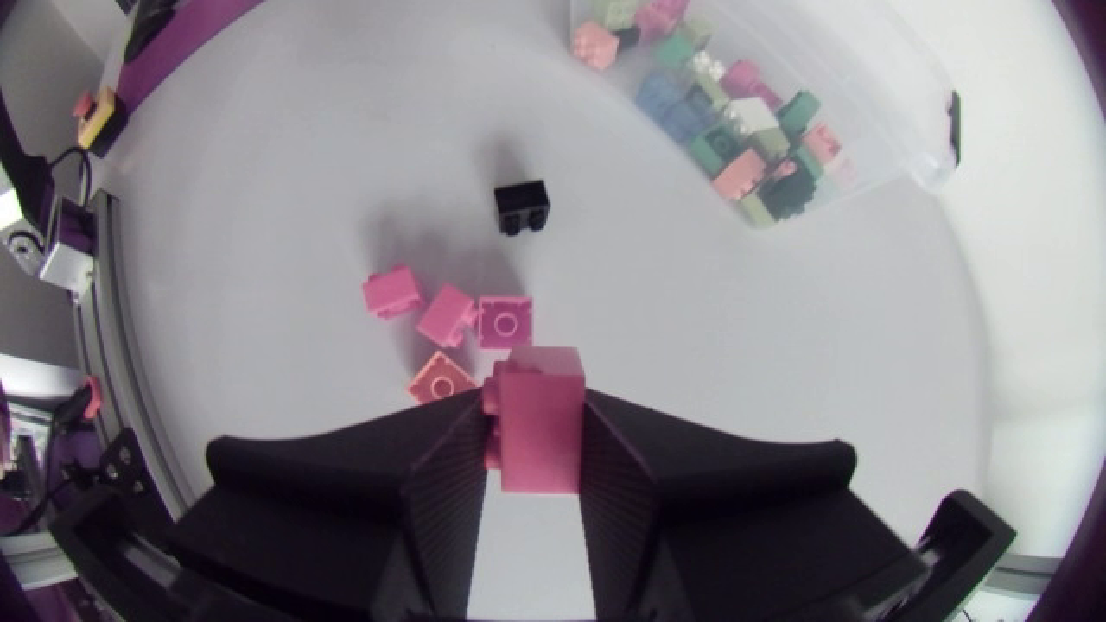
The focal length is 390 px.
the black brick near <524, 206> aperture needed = 3 cm
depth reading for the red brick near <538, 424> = 9 cm
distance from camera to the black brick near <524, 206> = 23 cm
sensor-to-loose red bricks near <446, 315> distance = 22 cm
